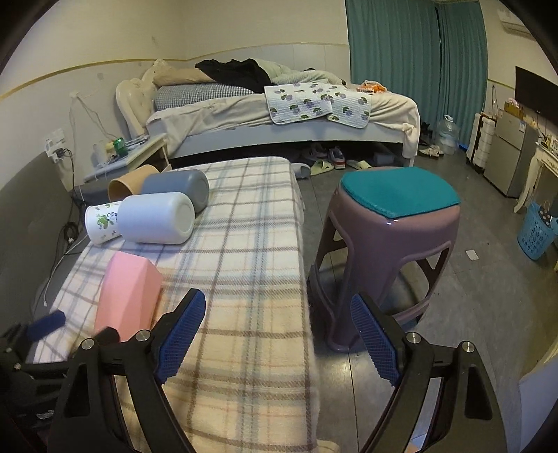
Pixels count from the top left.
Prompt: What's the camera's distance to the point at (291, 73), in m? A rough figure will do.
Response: 1.50

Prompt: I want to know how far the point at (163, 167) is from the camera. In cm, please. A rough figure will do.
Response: 129

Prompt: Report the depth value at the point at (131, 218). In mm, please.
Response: 239

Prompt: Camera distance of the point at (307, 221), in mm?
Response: 1089

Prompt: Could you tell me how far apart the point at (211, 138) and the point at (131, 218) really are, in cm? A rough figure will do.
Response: 123

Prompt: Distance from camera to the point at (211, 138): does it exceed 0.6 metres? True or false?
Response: true

